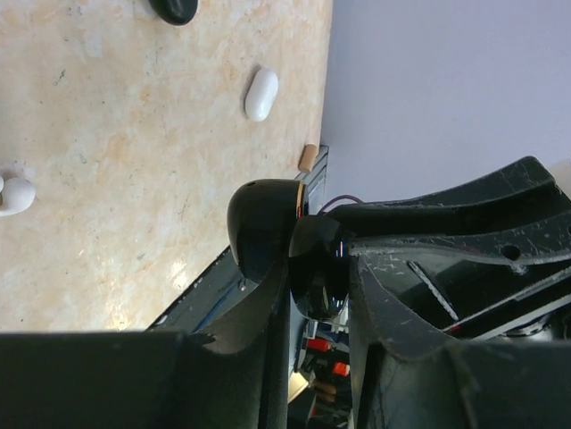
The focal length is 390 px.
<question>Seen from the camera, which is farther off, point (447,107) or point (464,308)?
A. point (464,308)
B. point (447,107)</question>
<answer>B</answer>
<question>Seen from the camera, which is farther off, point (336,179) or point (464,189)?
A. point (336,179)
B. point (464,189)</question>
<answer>A</answer>
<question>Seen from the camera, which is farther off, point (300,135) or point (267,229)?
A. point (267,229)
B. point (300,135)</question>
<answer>B</answer>
